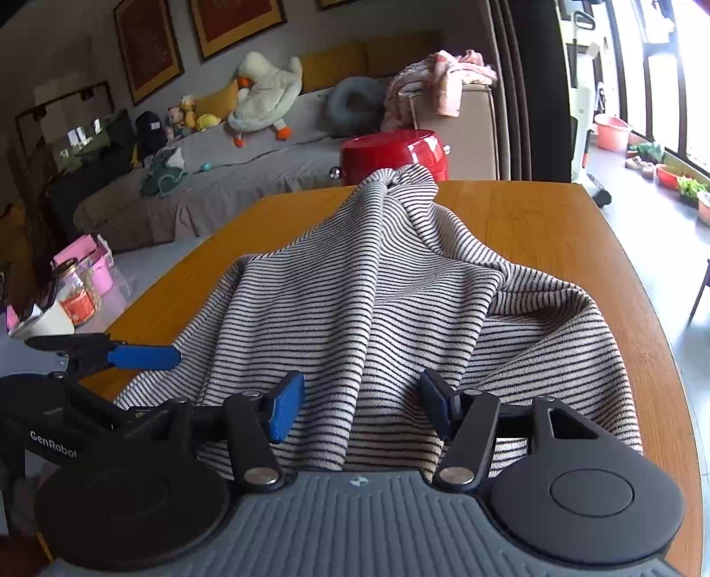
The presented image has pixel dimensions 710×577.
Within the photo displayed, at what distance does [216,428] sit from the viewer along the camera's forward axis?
0.083 meters

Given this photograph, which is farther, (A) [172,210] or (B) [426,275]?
(A) [172,210]

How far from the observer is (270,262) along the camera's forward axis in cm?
22.0

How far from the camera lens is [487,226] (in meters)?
0.313

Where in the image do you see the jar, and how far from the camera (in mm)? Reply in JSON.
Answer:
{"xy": [78, 293], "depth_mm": 582}

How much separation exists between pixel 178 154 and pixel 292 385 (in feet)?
7.581

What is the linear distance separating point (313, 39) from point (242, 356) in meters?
1.931

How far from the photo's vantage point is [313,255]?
0.216 m

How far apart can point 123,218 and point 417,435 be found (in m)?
2.066

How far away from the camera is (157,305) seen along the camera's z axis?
331 millimetres

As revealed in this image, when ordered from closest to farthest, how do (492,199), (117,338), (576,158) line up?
(117,338) → (492,199) → (576,158)

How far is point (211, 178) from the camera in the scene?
1.444m

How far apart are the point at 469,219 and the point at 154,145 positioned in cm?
253.5

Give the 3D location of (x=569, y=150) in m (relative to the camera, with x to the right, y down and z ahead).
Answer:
(0.941, -0.675, 1.150)

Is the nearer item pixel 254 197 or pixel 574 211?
pixel 574 211

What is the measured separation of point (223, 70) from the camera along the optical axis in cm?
162.9

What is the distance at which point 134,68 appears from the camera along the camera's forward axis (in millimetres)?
1703

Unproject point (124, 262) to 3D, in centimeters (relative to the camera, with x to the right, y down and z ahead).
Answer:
(-77.9, -13.1, 89.7)
